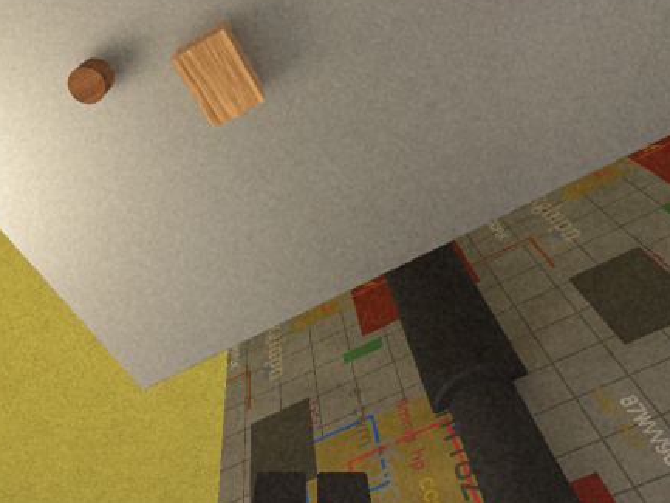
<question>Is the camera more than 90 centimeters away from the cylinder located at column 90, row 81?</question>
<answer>nope</answer>
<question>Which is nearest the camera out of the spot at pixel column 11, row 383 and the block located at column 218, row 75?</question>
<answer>block located at column 218, row 75</answer>
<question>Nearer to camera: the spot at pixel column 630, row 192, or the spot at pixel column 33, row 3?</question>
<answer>spot at pixel column 33, row 3</answer>
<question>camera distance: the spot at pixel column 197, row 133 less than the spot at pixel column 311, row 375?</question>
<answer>yep</answer>
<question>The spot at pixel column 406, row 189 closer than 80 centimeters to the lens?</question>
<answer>yep</answer>
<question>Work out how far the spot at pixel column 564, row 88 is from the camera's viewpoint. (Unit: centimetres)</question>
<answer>41.7</answer>
